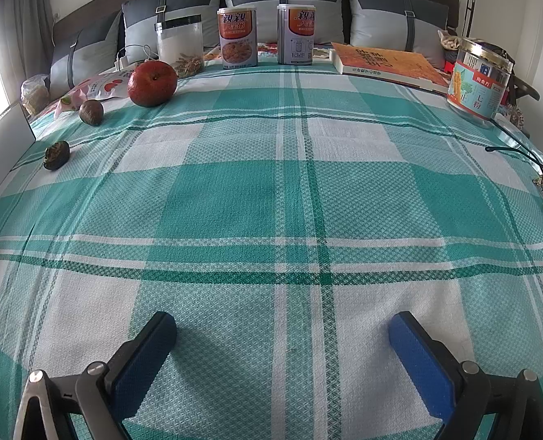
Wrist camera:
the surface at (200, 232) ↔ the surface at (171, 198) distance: 0.040 m
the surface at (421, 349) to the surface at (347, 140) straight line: 0.178 m
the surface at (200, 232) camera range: 0.144 m
